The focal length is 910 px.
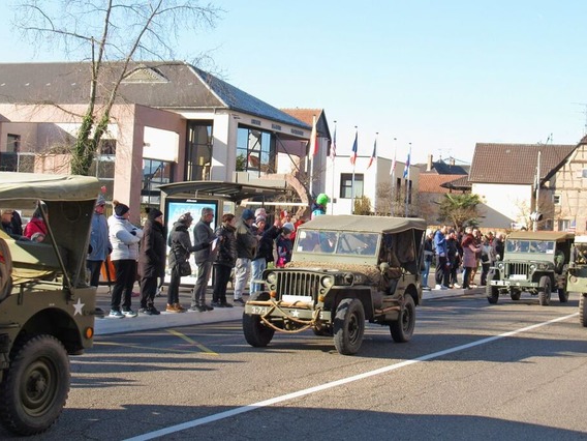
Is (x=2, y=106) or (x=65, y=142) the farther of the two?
(x=2, y=106)

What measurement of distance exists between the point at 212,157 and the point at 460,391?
31.2 m

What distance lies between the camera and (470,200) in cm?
7945

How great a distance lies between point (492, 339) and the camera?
15828mm

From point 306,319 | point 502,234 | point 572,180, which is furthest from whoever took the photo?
point 572,180

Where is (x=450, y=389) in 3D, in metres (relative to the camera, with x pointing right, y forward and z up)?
(1.78, 10.37, -1.93)

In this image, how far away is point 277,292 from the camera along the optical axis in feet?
42.5

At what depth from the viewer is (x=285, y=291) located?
12.9 m

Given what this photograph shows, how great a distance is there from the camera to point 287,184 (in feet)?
89.8

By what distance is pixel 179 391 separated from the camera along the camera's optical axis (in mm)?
9487

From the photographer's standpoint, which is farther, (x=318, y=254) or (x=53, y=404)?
(x=318, y=254)

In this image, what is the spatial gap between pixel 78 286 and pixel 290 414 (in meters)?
2.35

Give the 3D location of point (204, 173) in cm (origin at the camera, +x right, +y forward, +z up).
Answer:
(-407, 4136, 214)

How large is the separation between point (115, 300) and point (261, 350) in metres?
3.35

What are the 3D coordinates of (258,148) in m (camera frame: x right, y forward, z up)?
(-1.69, 44.43, 3.51)

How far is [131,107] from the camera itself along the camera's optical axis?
114 ft

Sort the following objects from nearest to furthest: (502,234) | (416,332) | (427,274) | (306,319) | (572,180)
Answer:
(306,319) → (416,332) → (427,274) → (502,234) → (572,180)

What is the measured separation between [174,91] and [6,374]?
117 ft

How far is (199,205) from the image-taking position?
804 inches

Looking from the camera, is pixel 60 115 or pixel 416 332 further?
pixel 60 115

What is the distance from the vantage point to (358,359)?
490 inches

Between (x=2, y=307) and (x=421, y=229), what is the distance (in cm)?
968

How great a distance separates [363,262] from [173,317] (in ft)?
12.5
